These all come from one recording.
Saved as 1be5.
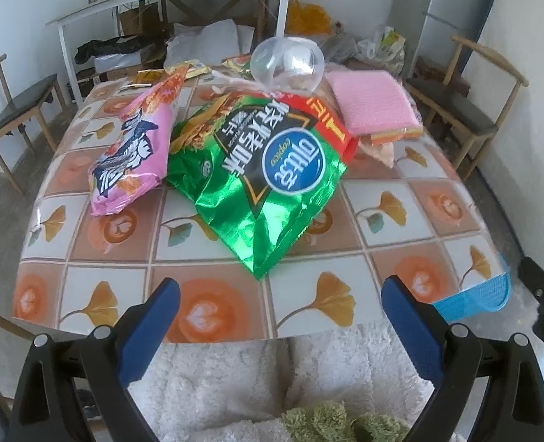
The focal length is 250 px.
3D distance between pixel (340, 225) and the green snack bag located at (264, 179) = 9.2 cm
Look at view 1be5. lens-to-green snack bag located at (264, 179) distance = 21.4 cm
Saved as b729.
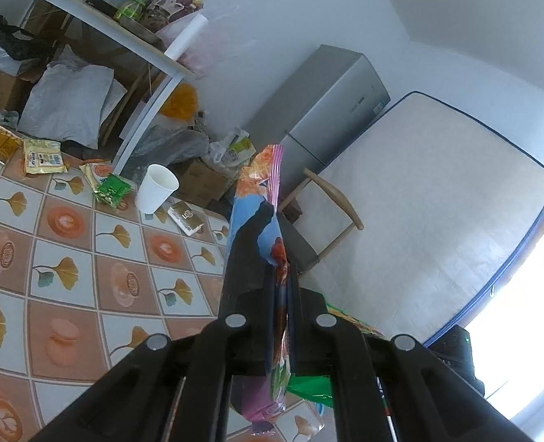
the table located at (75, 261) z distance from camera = 26.5 cm
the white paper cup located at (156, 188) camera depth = 43.1 cm
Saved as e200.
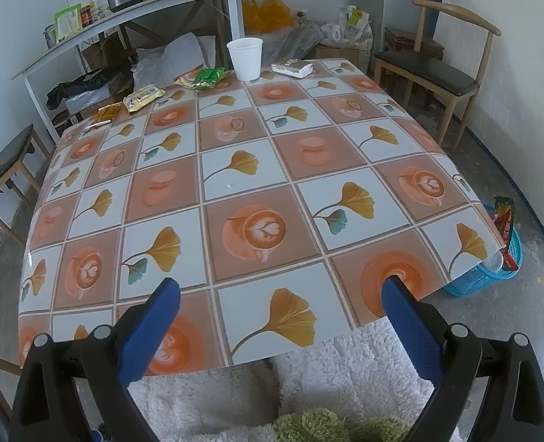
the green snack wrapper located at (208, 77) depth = 43.2 cm
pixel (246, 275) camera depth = 20.9 cm
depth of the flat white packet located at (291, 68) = 45.0 cm
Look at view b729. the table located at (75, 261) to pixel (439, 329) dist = 148.7 cm
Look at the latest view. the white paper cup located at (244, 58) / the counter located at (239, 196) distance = 33.5 cm
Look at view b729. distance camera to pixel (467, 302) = 98.9 cm
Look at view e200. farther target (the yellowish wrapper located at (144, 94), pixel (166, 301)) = The yellowish wrapper located at (144, 94)
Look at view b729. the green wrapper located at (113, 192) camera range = 38.3 cm
